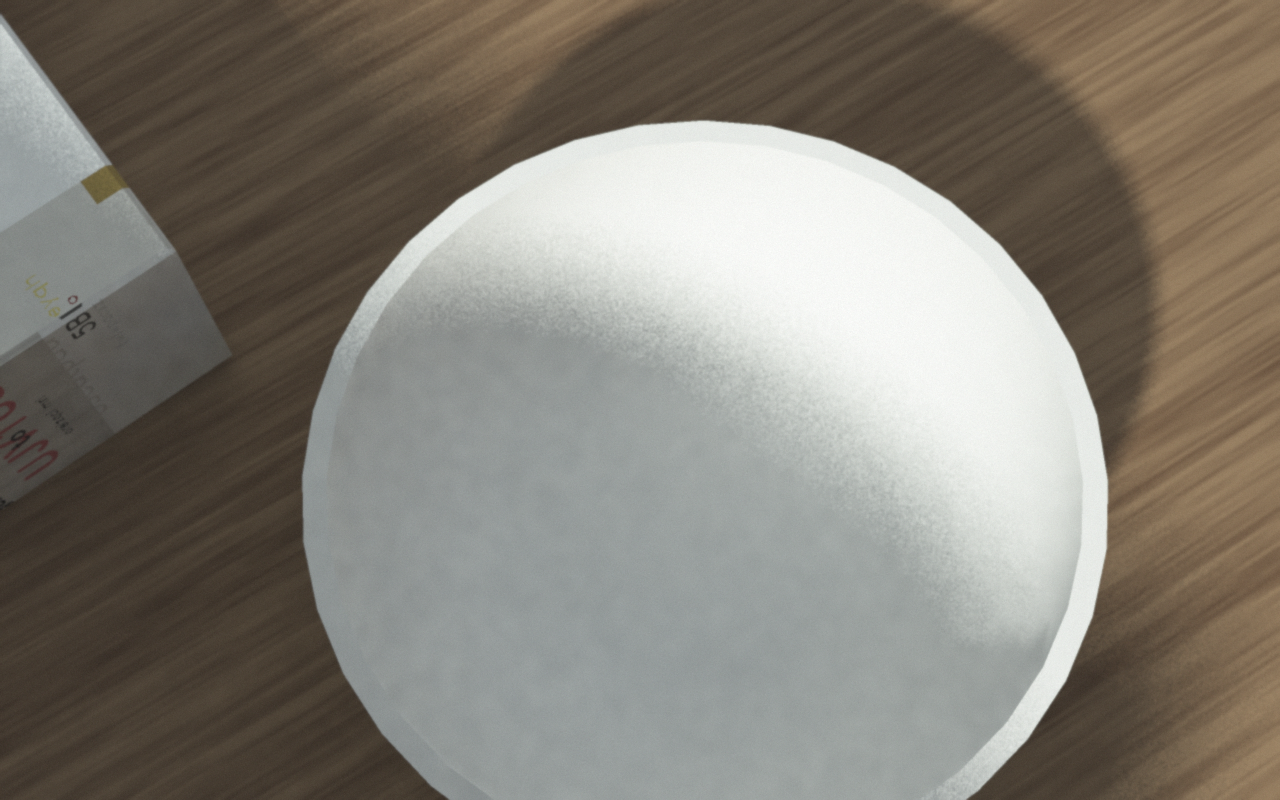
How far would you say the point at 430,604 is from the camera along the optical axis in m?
0.27

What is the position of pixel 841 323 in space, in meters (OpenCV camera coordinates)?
(0.028, -0.011, 0.280)

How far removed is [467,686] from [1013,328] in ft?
0.28

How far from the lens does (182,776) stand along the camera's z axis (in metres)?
0.27

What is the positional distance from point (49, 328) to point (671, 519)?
85 mm

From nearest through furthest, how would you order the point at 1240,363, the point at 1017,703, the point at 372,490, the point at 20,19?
the point at 1017,703, the point at 372,490, the point at 1240,363, the point at 20,19

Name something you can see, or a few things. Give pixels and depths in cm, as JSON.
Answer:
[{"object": "bowl", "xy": [704, 482], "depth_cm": 27.9}]

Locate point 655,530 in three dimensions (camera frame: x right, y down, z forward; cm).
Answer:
(0.2, 1.8, 27.7)

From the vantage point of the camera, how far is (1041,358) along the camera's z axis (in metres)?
0.26

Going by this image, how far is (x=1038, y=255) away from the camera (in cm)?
29.5

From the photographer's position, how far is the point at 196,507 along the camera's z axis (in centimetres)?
28.3

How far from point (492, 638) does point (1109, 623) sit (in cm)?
8.4

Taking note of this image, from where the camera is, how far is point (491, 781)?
247 mm

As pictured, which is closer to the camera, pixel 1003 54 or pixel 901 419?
pixel 901 419

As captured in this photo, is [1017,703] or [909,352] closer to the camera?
[1017,703]

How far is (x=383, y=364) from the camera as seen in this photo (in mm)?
262

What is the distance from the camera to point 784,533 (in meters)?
0.28

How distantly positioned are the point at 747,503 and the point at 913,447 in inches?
0.94
